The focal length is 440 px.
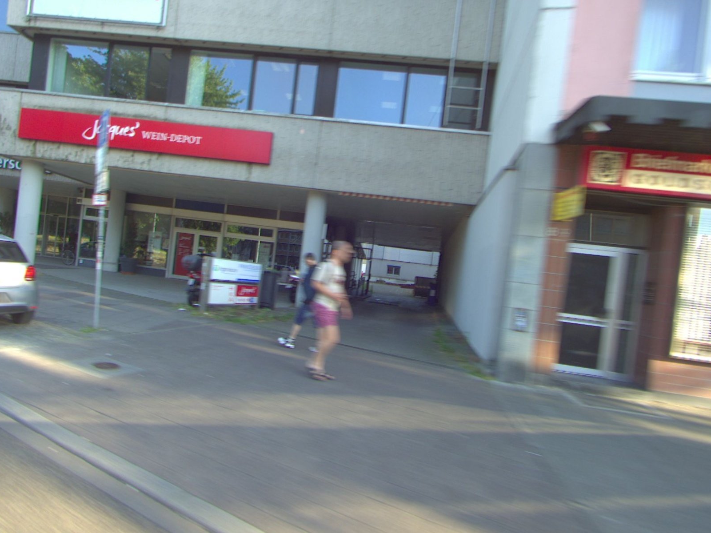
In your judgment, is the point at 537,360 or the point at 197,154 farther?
the point at 197,154

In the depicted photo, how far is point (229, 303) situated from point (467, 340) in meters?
5.58

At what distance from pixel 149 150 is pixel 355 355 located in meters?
9.46

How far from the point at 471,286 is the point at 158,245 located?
14.6 metres

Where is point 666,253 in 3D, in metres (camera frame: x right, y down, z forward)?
(4.64, -0.18, 6.81)

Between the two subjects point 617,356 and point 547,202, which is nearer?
point 547,202

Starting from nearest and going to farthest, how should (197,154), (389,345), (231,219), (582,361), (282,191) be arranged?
1. (582,361)
2. (389,345)
3. (197,154)
4. (282,191)
5. (231,219)

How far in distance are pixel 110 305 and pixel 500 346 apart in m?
8.33

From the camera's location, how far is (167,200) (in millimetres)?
19256

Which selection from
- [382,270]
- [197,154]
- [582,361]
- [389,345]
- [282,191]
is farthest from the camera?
[382,270]

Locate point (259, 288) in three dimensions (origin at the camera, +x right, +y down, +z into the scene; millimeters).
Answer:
(-2524, 566, 11348)

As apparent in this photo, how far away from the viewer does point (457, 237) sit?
1760cm

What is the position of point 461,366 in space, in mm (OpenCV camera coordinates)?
(1801, 1641, 7554)

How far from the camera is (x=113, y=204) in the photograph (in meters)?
18.5

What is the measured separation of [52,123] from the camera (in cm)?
1306

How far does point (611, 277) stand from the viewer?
737 cm

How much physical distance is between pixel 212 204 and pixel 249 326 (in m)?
11.3

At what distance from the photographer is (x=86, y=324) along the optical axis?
25.0 feet

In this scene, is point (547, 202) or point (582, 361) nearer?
point (547, 202)

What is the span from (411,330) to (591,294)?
5.37m

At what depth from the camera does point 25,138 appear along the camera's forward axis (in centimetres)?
1307

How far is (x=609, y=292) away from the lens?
7361mm

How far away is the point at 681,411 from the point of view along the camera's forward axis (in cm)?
638
